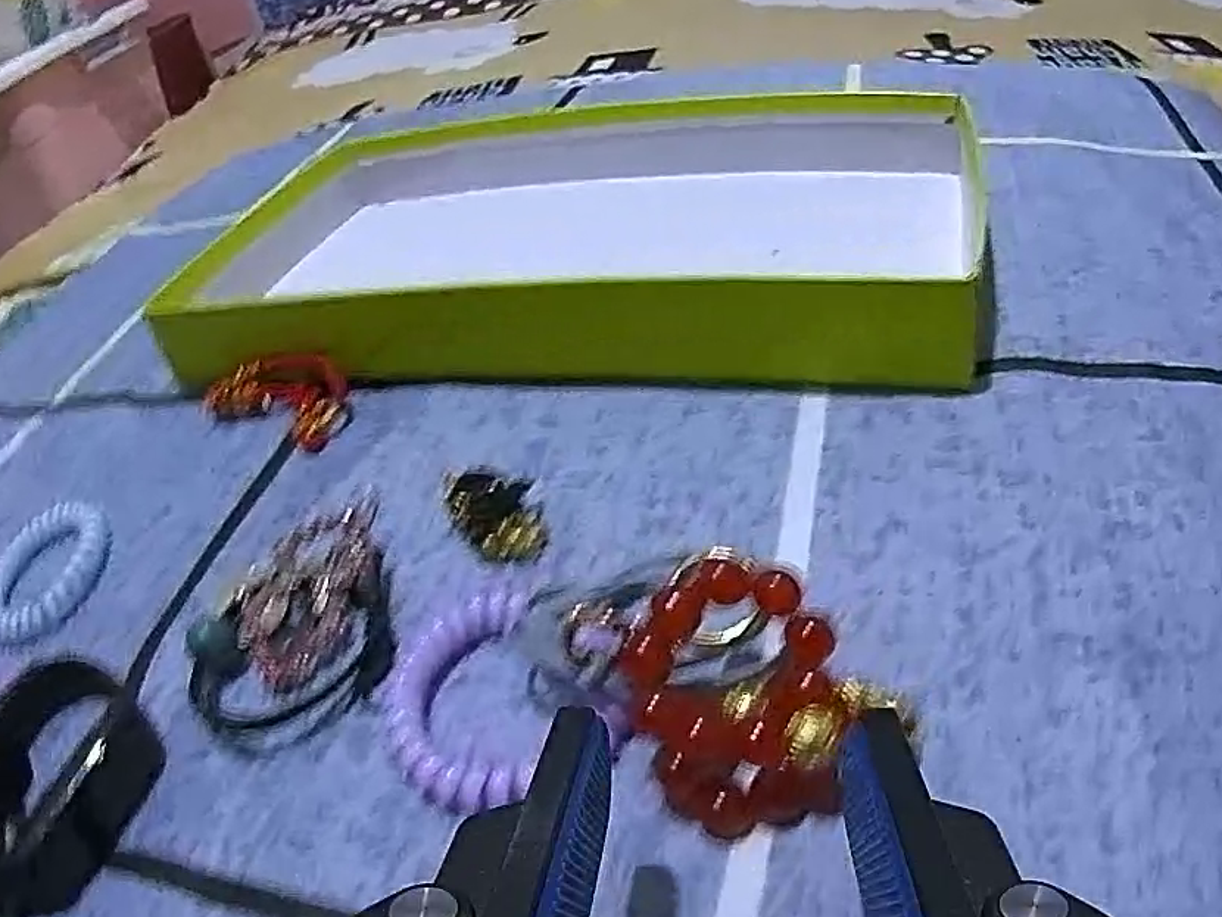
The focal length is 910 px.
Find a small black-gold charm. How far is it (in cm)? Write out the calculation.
Position in the image: (492, 514)
Opposite edges: (480, 469), (510, 563)
Size in pixels = √((510 − 480)² + (563 − 469)²) = 99 px
Physical size ≈ 2.3 cm
Depth = focal length × physical size / size in pixels = 910 × 2.3 / 99 = 21.1 cm
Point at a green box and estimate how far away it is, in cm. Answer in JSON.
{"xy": [738, 183], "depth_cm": 34.2}
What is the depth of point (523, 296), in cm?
23.4
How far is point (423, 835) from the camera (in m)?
0.154
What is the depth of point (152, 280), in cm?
37.9
